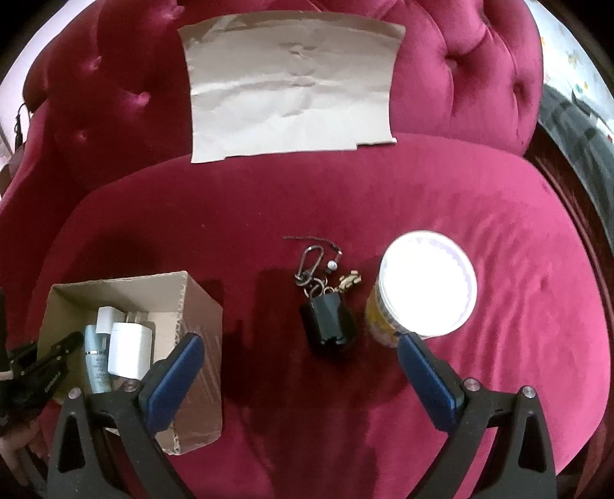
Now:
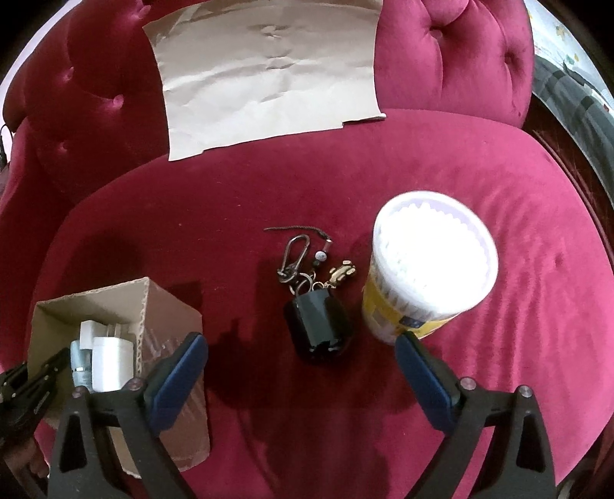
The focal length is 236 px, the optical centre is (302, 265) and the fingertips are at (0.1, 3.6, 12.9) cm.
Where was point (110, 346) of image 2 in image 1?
[130, 331]
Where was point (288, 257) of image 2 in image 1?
[303, 263]
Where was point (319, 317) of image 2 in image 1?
[331, 317]
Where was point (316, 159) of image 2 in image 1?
[331, 177]
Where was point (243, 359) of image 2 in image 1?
[259, 351]
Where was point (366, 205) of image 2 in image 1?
[374, 223]
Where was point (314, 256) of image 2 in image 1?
[326, 265]
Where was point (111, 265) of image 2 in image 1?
[129, 255]
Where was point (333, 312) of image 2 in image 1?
[342, 315]
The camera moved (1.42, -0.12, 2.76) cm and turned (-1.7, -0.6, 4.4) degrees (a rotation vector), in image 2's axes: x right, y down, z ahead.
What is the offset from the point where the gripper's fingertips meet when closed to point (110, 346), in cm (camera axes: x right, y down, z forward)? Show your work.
Same point in image 1: (130, 331)
Lens distortion: too large to triangulate
Depth by eye ≈ 14.2 cm
Right of the camera ≈ -16.3 cm
Down from the camera ≈ 6.8 cm
From the fingertips = (right, down, depth) − fingertips = (-16.3, 6.8, 14.2) − (0.1, 3.6, 12.9) = (-16.4, 3.2, 1.3) cm
Between the fingers? no
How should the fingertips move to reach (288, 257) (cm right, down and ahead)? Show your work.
Same point in image 1: (303, 263)
Lens distortion: small
Corrected for the turn = (303, 263) rotated by (1.7, 0.6, -4.4) degrees = (305, 256)
Shift in x = 305 − 288 = 17 px
Pixels from centre = 305 − 302 = 3 px
Depth = (focal length × move right − pixels from centre × move ahead) / shift = (236 × 1.42 − 3 × 2.76) / 17 = (335.12 − 8.28) / 17 = 326.84 / 17 = 19.2 cm
Right of the camera = (x − centre x) × depth / focal length = (288 − 302) × 19.2 / 236 = -1.1 cm
Down from the camera = (y − centre y) × depth / focal length = (257 − 265) × 19.2 / 236 = -0.7 cm
From the fingertips = (right, down, depth) − fingertips = (-1.1, -0.7, 19.2) − (0.1, 3.6, 12.9) = (-1.2, -4.3, 6.3) cm
Between the fingers? no
